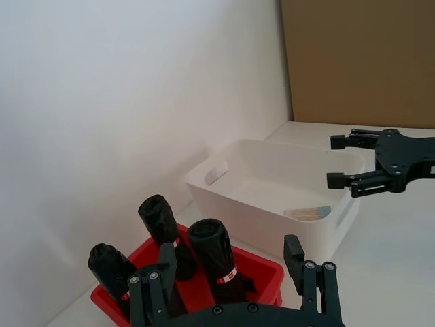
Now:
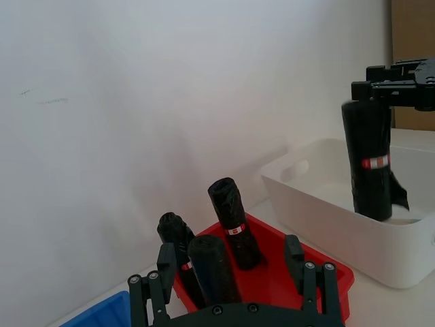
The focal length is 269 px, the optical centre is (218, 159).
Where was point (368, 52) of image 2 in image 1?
[268, 56]
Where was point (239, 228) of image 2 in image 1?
[175, 243]
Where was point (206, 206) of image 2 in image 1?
[133, 222]
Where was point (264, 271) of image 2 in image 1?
[202, 278]
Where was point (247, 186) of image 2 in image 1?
[172, 193]
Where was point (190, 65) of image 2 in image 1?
[99, 74]
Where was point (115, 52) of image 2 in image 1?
[1, 63]
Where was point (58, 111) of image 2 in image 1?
out of view
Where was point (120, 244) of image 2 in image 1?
[37, 286]
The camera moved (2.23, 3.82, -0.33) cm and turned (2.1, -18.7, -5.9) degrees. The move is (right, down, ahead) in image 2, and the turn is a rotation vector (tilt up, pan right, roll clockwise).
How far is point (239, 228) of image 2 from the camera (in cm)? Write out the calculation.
Match in image 1: (175, 243)
Lens distortion: small
Corrected for the turn = (175, 243) rotated by (-2.1, 18.7, 5.9) degrees = (254, 253)
Disparity in y = 253 - 228 = 25 px
Pixels from centre = 253 - 159 = 94 px
Depth = (focal length · move down - pixels from centre · move ahead) / disparity = (269 · 3.82 - 94 · (-0.33)) / 25 = (1027.58 - (-31.02)) / 25 = 1058.6 / 25 = 42.3 cm
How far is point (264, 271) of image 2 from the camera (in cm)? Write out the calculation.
Match in image 1: (202, 278)
Lens distortion: small
Corrected for the turn = (202, 278) rotated by (-2.1, 18.7, 5.9) degrees = (278, 296)
Disparity in y = 296 - 271 = 25 px
Pixels from centre = 296 - 159 = 137 px
Depth = (focal length · move down - pixels from centre · move ahead) / disparity = (269 · 3.82 - 137 · (-0.33)) / 25 = (1027.58 - (-45.21)) / 25 = 1072.79 / 25 = 42.9 cm
